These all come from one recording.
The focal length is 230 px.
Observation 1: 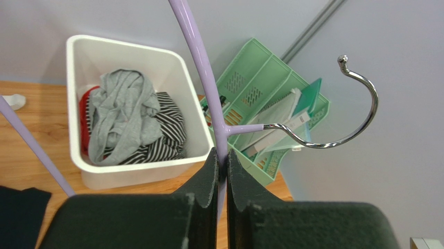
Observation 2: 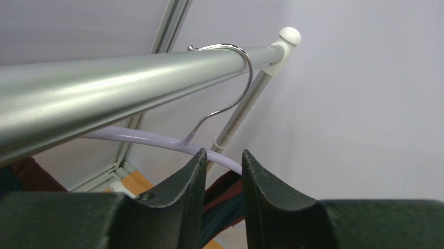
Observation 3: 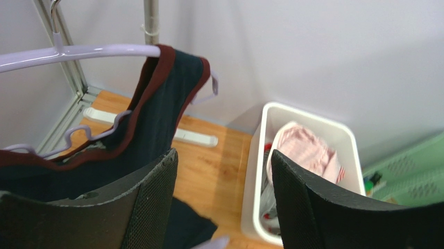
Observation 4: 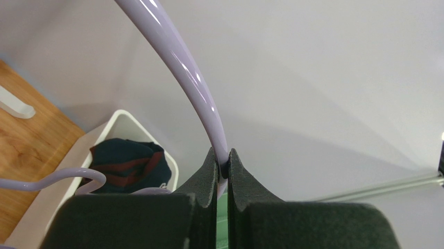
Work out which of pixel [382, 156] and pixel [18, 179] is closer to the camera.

Pixel [18, 179]

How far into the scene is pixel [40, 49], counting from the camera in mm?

498 millimeters

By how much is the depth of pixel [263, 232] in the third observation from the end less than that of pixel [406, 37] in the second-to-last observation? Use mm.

360 millimeters

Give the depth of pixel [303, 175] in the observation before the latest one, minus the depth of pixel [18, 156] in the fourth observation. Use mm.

-374 millimeters

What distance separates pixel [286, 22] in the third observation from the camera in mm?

441 millimeters

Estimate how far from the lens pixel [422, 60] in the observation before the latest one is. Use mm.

457 millimeters

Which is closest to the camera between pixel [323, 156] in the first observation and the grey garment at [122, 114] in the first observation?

The grey garment at [122, 114] in the first observation

